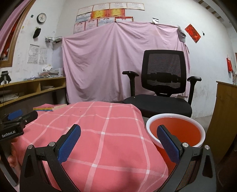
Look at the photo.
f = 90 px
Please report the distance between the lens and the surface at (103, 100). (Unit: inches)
48.4
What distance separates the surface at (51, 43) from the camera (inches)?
40.4
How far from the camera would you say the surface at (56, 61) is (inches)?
45.3
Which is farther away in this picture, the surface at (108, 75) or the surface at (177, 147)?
surface at (108, 75)
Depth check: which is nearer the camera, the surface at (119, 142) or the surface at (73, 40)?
surface at (119, 142)
